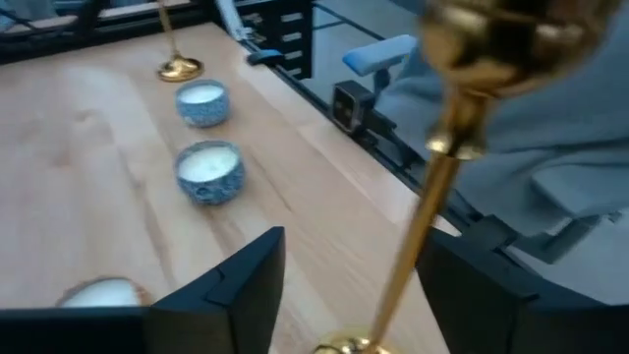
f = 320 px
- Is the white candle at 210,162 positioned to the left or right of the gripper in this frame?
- That's left.
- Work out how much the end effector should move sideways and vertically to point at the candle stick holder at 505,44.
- 0.7 inches to the right and 2.3 inches up in the gripper frame.
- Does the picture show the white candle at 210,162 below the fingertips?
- No.
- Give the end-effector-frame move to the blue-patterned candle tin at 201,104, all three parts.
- 5.6 inches to the left, 0.5 inches up and 10.6 inches forward.
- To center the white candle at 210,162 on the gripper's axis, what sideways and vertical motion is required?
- The in-plane displacement from the gripper axis to the white candle at 210,162 amounts to 4.3 inches to the left and 1.2 inches down.
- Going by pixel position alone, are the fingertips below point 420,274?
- No.
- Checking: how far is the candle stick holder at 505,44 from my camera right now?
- Maybe 1.8 inches.
